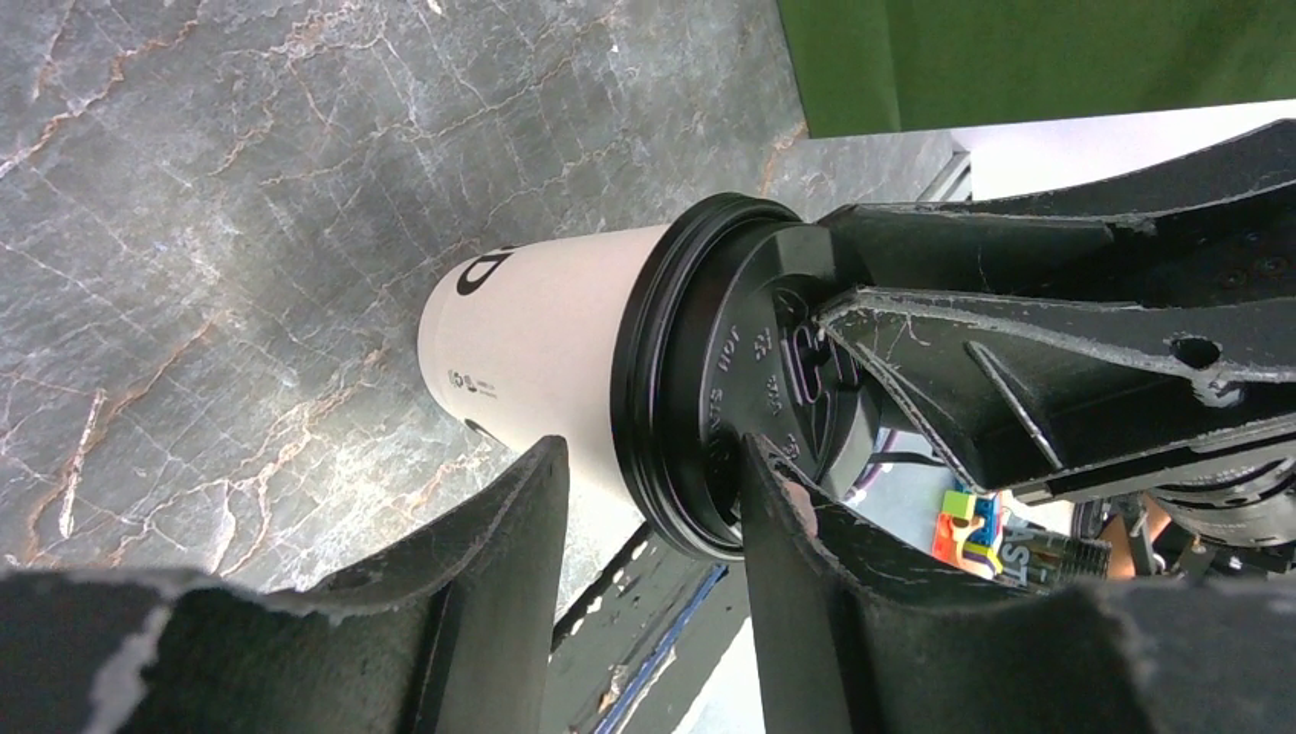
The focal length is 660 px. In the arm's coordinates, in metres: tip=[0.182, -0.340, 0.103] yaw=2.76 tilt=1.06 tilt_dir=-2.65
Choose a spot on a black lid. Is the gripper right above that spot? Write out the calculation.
Black lid: pixel (726, 366)
Where the gripper would land: (483, 412)
Offset right in the picture ≈ 0.004 m
Offset up in the picture ≈ 0.021 m
Picture right, in the arm's axes = (cos(yaw), sin(yaw)) = (cos(2.76), sin(2.76)) = (-0.928, 0.372)
Picture up, in the arm's axes = (-sin(yaw), cos(yaw)) = (-0.372, -0.928)
Move = offset right × picture right + offset up × picture up = 0.004 × (-0.928, 0.372) + 0.021 × (-0.372, -0.928) = (-0.012, -0.018) m
Goal = tip + move = (0.182, -0.340) + (-0.012, -0.018) = (0.170, -0.358) m
Length of the move = √((-0.012)² + (-0.018)²) = 0.022 m
Lined up (within 0.02 m)? 0.022 ≥ 0.02, so no
